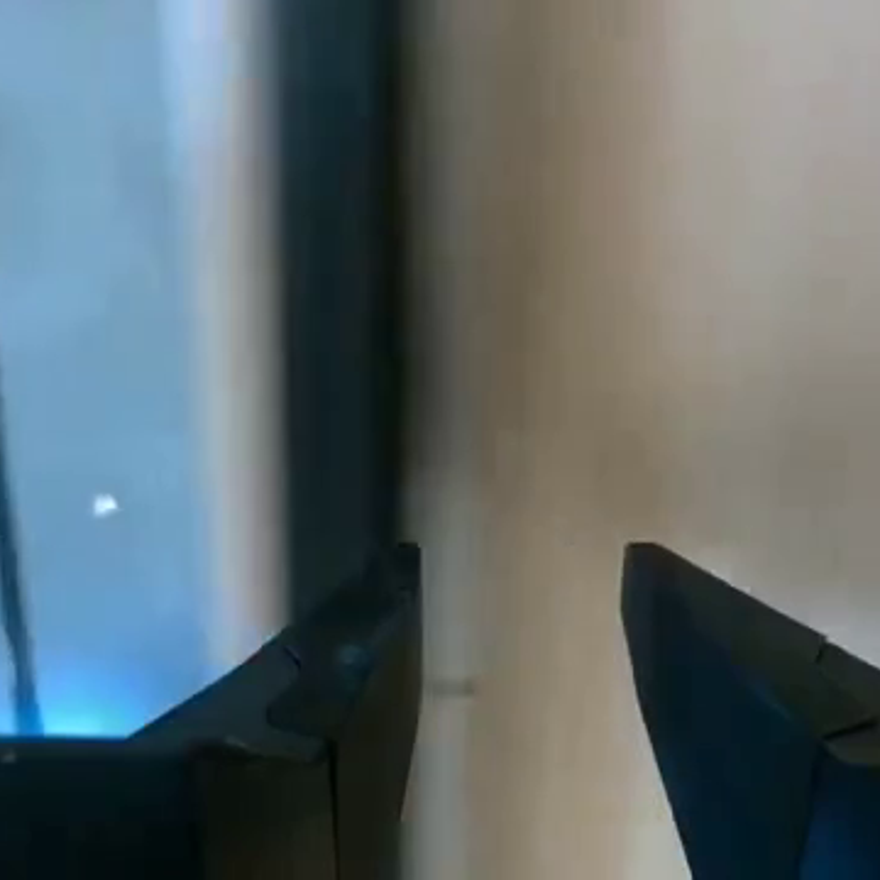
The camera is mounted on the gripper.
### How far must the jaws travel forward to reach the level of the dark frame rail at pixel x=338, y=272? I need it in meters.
0.020

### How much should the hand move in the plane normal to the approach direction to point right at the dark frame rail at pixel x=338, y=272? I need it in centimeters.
left: 2.8, then up: 4.0

